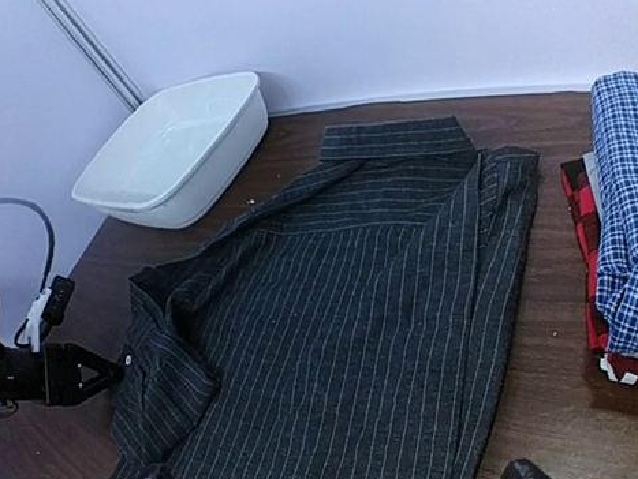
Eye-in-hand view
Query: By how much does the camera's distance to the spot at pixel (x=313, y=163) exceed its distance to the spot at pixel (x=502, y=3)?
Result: 145mm
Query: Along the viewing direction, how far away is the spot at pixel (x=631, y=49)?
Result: 398mm
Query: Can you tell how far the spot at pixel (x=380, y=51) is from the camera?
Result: 563mm
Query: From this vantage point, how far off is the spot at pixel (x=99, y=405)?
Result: 490mm
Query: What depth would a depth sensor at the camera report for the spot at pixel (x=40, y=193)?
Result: 731mm
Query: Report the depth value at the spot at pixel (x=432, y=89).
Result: 579mm
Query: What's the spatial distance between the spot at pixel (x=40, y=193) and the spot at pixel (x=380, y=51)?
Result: 626mm
